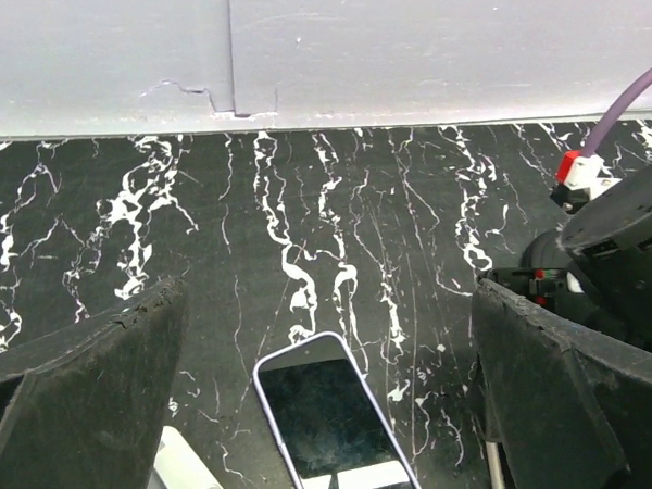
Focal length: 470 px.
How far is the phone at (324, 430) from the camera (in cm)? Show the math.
True size ≈ 7.7 cm
Opposite edges: (280, 453), (377, 405)
Apparent size = √((377 − 280)² + (453 − 405)²) = 108 px
Depth = focal length × true size / apparent size = 470 × 7.7 / 108 = 33.5 cm
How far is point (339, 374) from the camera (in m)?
0.36
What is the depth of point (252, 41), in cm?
44.3
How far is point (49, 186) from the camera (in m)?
0.43
